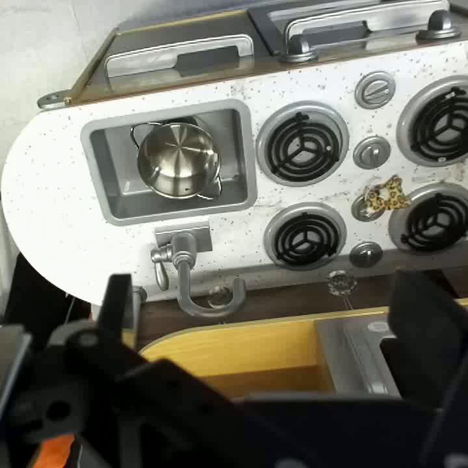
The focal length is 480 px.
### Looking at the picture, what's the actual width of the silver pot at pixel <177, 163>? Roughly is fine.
13 cm.

